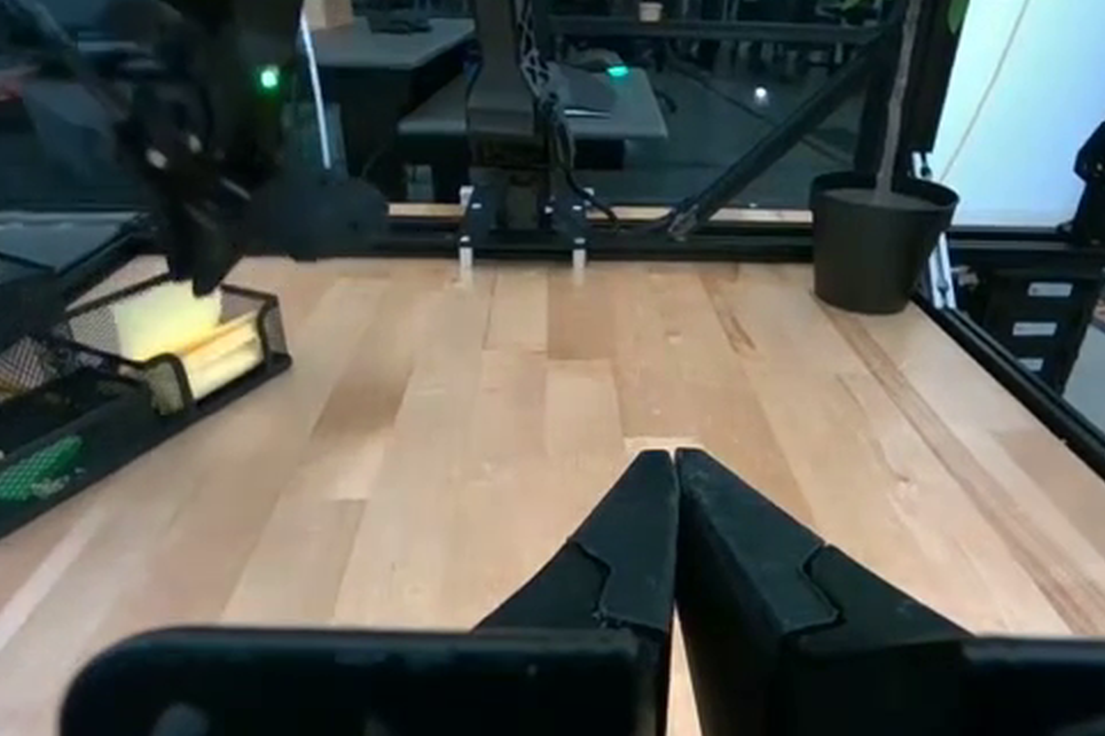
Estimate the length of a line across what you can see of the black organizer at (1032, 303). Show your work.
Actual size ≈ 13.5 cm
Opposite edges: (970, 285), (1085, 333)
Apparent size = sqrt((1085 - 970)^2 + (333 - 285)^2) = 125 px
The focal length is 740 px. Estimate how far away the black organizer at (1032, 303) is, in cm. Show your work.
Depth = focal length * actual size / apparent size = 740 * 13.5 / 125 = 79.9 cm
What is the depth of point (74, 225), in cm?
311.9
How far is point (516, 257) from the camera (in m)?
0.715
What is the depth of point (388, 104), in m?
0.975
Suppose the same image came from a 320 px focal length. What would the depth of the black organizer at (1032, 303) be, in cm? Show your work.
Depth = focal length * actual size / apparent size = 320 * 13.5 / 125 = 34.6 cm
